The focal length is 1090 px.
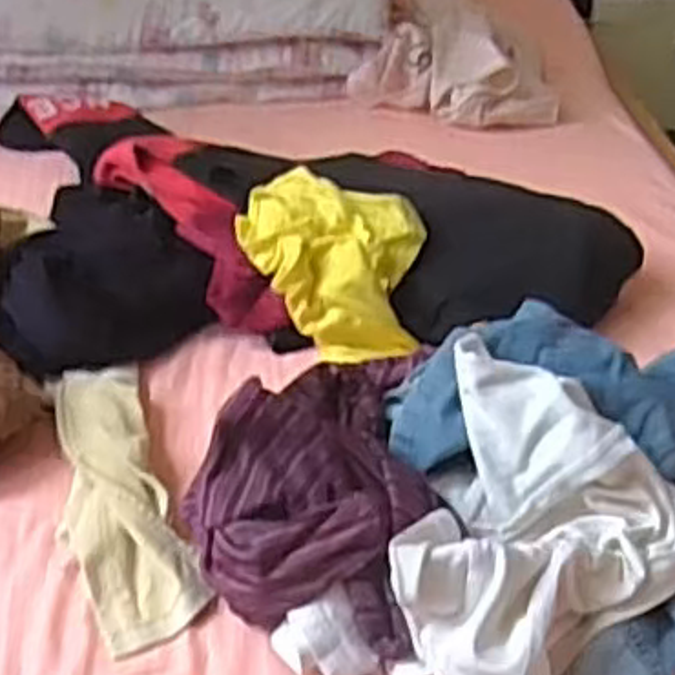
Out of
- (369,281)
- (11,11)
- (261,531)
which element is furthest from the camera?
(11,11)

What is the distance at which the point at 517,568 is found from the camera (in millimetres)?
691

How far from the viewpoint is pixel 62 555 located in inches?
30.84

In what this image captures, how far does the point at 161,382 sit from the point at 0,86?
0.655 meters

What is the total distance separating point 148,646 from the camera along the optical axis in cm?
72.3

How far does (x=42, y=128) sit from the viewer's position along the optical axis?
4.312 feet

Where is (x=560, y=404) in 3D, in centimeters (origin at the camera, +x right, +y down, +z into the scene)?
(15.3, 4.6, 73.5)

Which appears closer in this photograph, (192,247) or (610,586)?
(610,586)

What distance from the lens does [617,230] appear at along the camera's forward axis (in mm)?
1067

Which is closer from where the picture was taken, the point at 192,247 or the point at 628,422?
the point at 628,422

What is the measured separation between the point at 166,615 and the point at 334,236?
1.284 ft

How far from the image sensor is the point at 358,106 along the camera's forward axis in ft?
4.826

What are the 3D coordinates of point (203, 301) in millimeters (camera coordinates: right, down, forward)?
(-122, -31, 1020)

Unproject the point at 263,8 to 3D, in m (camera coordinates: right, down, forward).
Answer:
(-0.093, -0.421, 1.475)

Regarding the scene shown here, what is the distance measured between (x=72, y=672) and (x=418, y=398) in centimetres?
30.0

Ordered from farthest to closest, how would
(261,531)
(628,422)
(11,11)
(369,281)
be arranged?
(11,11)
(369,281)
(628,422)
(261,531)

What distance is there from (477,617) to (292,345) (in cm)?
40.0

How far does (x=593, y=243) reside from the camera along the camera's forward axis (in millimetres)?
1033

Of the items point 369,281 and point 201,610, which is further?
point 369,281

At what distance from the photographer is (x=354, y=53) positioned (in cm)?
148.1

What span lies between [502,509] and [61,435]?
359mm

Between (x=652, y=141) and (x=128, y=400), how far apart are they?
86.0cm

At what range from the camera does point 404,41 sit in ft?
4.829
